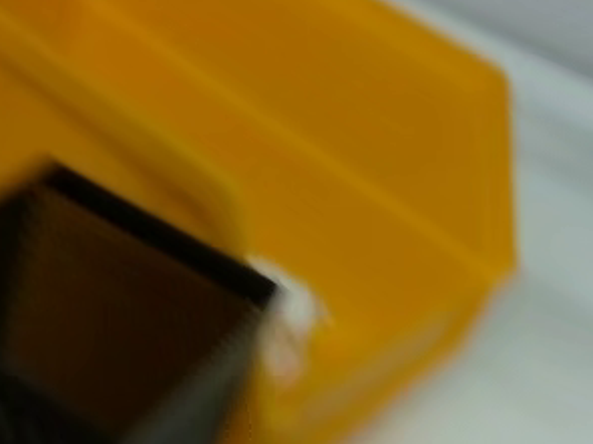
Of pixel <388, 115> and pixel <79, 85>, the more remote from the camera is pixel <388, 115>.
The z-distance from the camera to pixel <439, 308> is 459 mm.
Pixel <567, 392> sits 500 mm from the camera.
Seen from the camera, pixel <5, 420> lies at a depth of 268 mm.
